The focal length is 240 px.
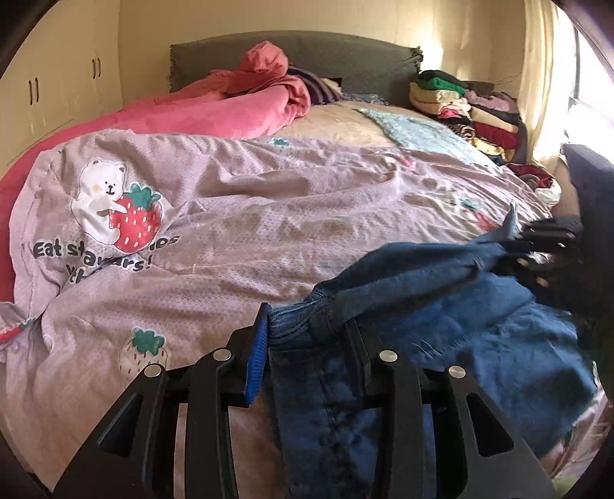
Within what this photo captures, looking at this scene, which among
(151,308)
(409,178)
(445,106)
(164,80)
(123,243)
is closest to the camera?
(151,308)

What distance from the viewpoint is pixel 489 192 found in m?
0.432

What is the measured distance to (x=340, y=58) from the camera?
138.0cm

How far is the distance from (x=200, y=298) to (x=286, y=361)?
0.107 m

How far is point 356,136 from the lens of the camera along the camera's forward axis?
2.227ft

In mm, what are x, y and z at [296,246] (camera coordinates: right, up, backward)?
(-9, 7, -260)

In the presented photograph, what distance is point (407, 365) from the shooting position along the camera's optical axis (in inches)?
2.70

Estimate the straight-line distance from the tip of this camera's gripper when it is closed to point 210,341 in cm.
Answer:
10.3

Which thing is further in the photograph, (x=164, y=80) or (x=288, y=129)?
(x=164, y=80)

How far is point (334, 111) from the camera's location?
1040mm

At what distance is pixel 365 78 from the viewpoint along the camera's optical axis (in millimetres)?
1478

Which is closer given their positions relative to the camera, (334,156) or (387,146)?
(334,156)

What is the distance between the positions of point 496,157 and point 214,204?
1.981 metres

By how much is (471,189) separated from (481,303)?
0.383 metres

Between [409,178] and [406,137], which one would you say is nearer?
[409,178]

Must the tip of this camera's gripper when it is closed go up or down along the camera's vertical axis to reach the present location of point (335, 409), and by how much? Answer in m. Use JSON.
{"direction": "down", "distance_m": 0.067}

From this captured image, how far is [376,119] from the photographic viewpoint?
93.1cm

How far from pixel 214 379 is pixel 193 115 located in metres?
0.573

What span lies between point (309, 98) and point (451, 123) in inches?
43.45

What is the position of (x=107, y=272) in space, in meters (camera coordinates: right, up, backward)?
(-0.229, -0.023, -0.202)

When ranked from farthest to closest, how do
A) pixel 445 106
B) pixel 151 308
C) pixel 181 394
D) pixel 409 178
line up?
pixel 445 106, pixel 409 178, pixel 151 308, pixel 181 394

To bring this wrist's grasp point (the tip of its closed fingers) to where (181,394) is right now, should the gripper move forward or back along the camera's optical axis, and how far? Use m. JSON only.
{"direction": "back", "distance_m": 0.068}

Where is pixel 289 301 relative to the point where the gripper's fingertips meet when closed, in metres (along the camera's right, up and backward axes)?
(-0.014, -0.010, -0.084)

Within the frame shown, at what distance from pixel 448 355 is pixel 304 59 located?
2.013 metres

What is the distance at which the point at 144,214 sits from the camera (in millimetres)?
261

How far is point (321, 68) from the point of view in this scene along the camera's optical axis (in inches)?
56.32

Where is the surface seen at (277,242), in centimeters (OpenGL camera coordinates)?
(-3.0, 1.1, -26.3)
